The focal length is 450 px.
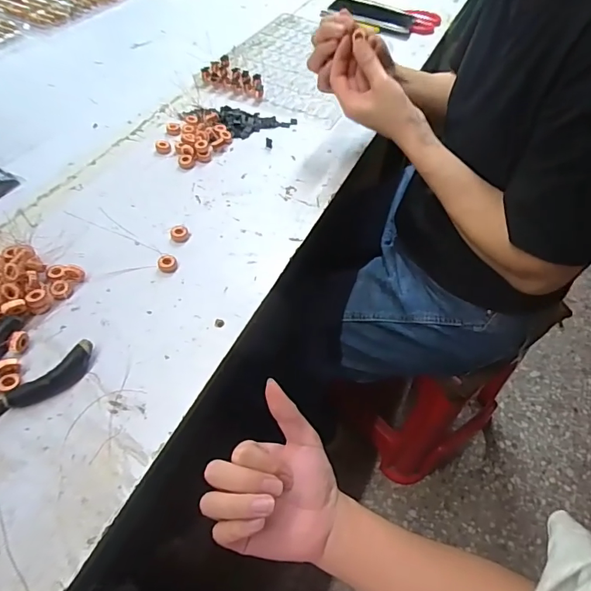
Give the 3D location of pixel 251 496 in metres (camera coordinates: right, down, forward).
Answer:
(-0.030, 0.141, 0.312)

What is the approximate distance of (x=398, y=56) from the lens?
85.1 cm

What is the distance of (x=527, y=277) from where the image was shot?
479 mm

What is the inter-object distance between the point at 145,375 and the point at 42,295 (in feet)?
0.435

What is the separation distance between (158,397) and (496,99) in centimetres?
44.6

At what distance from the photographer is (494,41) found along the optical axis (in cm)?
51.5

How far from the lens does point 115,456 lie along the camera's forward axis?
0.352 meters

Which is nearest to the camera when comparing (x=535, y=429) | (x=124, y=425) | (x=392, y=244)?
(x=124, y=425)

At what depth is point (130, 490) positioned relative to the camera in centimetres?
33.7

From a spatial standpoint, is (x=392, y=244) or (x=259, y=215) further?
(x=392, y=244)

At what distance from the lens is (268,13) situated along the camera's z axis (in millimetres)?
932

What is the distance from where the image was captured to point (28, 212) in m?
0.543

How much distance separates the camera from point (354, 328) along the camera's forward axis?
678 mm

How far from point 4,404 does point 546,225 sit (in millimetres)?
517

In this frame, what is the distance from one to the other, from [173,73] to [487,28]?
0.499 meters

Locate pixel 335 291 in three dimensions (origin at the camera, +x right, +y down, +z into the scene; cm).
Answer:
(6.9, -0.4, 72.2)

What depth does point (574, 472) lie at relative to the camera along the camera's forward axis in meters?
1.094

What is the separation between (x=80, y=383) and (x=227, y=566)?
28.00 inches

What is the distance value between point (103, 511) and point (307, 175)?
1.439 ft

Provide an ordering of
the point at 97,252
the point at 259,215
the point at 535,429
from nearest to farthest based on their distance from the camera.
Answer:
1. the point at 97,252
2. the point at 259,215
3. the point at 535,429

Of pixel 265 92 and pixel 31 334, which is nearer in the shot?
pixel 31 334

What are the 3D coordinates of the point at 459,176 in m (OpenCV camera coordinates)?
(0.187, -0.133, 0.493)
